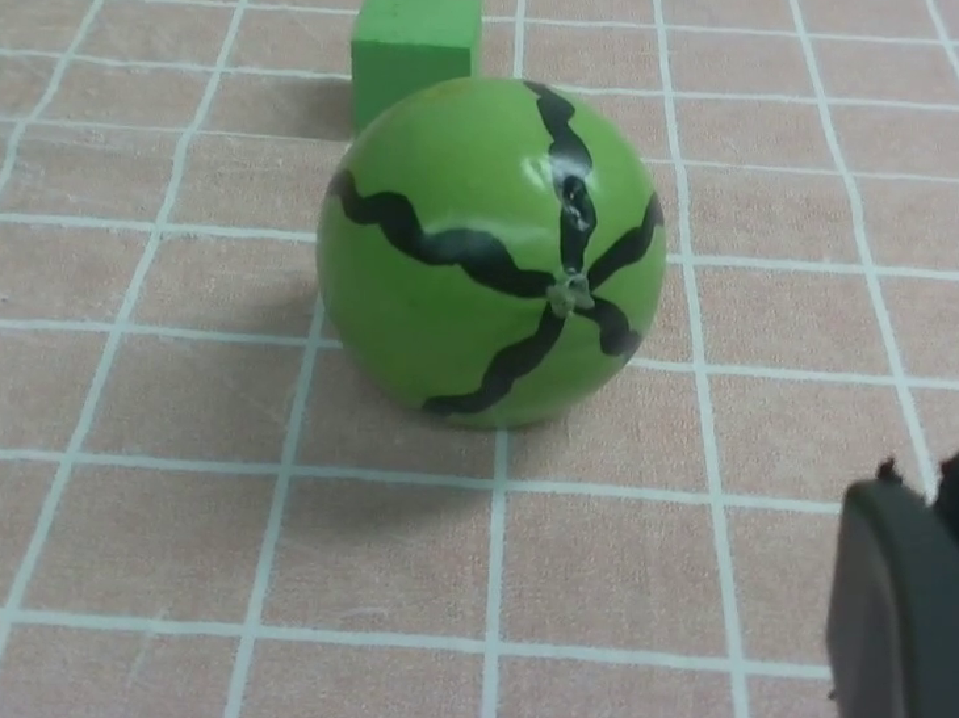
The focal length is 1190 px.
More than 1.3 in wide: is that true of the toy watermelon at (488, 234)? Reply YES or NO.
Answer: YES
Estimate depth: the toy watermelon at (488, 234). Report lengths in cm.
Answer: Approximately 22.8 cm.
